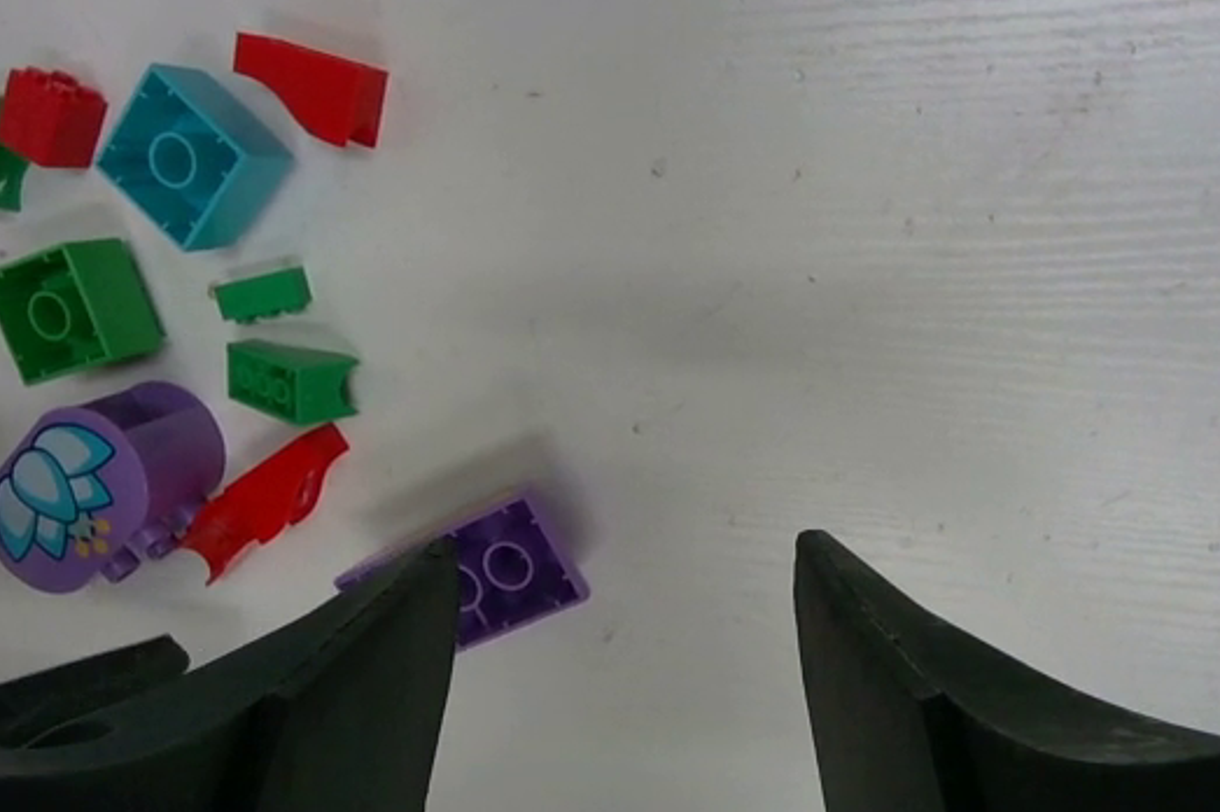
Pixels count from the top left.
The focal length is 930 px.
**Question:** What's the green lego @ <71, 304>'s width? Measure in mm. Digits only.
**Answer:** 38

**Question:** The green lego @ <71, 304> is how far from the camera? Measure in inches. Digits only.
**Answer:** 9.5

